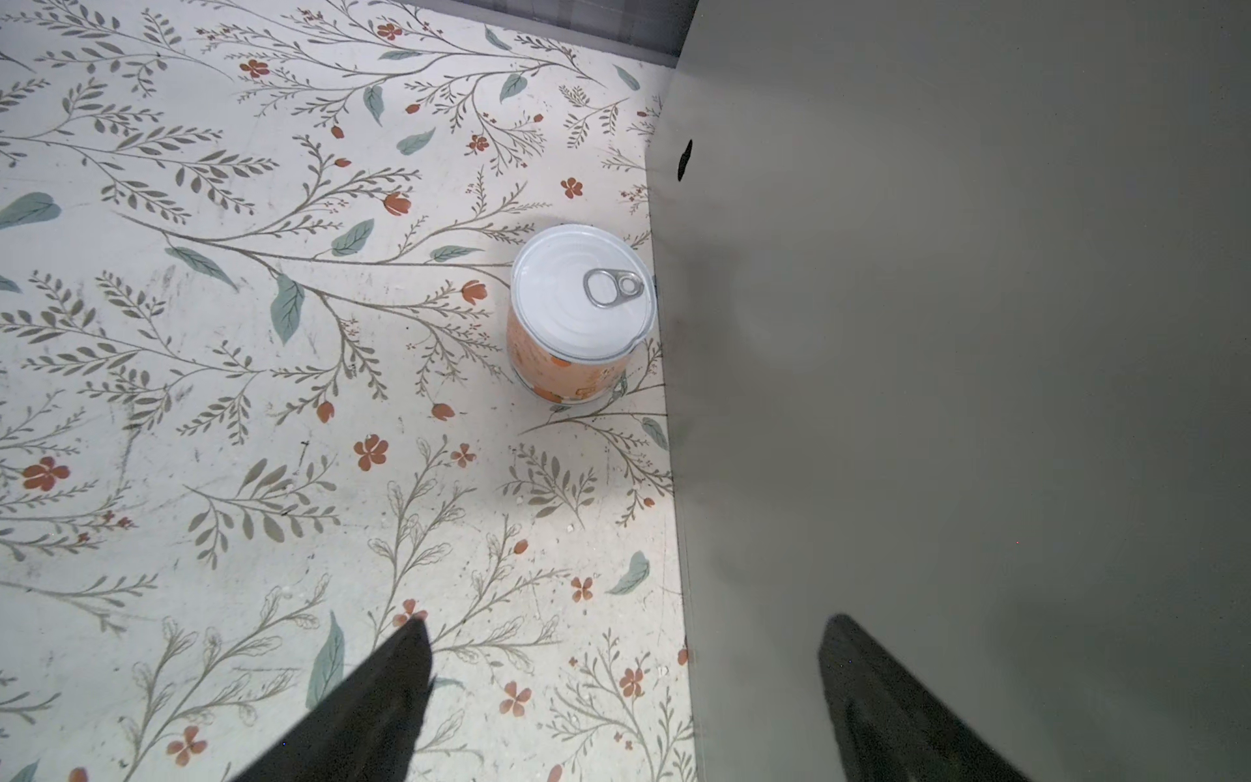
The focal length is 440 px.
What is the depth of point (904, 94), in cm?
11.9
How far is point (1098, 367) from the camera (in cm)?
7.9
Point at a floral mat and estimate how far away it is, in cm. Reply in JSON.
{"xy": [202, 406], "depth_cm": 21.7}
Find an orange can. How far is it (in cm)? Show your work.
Pixel: (582, 311)
Opposite edges: (509, 310), (656, 319)
Size in the image = √((656 − 509)² + (319 − 310)²) = 147 px
Real size ≈ 7.4 cm
Distance = focal length × real size / size in the image = 440 × 7.4 / 147 = 22.1 cm
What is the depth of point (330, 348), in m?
0.241
